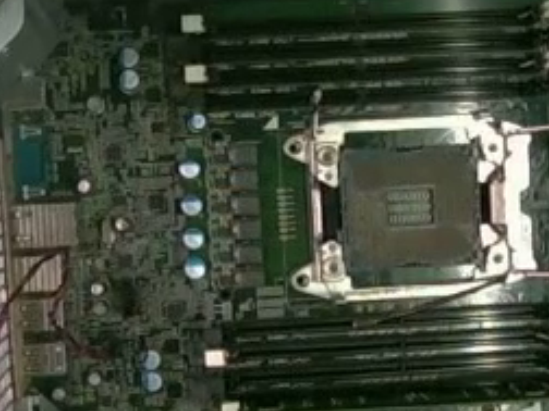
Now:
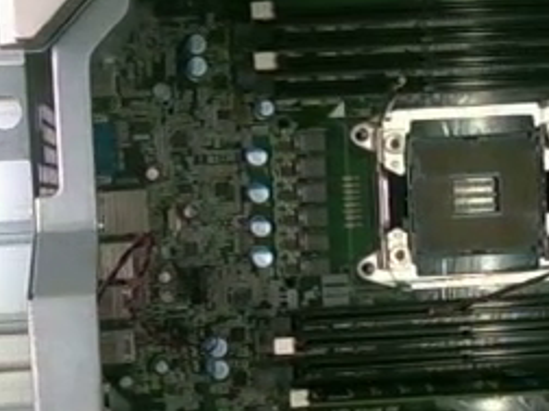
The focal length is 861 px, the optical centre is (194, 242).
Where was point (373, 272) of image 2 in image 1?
[308, 284]
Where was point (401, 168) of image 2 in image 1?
[335, 180]
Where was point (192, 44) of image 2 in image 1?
[124, 57]
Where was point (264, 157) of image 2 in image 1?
[197, 169]
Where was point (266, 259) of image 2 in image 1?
[199, 271]
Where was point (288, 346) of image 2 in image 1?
[219, 359]
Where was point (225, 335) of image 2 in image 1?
[158, 348]
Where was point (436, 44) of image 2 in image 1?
[370, 57]
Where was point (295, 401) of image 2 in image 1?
out of view
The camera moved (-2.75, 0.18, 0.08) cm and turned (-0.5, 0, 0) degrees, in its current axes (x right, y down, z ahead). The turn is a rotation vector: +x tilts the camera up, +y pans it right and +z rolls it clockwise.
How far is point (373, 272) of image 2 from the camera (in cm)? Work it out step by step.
Same point in image 1: (308, 284)
Lens distortion: small
With the camera's turn undone = (308, 284) rotated by (0.5, 0, 0) degrees = (308, 276)
Parallax in x = 308 - 373 = -65 px
Pixels from centre = 308 - 194 = 114 px
Depth = (focal length * move right - pixels from centre * move ahead) / parallax = (861 * (-2.75) - 114 * 0.08) / (-65) = (-2367.75 - 9.12) / (-65) = -2376.87 / (-65) = 36.6 cm
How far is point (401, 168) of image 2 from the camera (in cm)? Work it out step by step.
Same point in image 1: (335, 180)
Lens distortion: small
With the camera's turn undone = (335, 180) rotated by (0.5, 0, 0) degrees = (335, 172)
Parallax in x = 335 - 401 = -66 px
Pixels from centre = 335 - 194 = 141 px
Depth = (focal length * move right - pixels from centre * move ahead) / parallax = (861 * (-2.75) - 141 * 0.08) / (-66) = (-2367.75 - 11.28) / (-66) = -2379.03 / (-66) = 36.0 cm
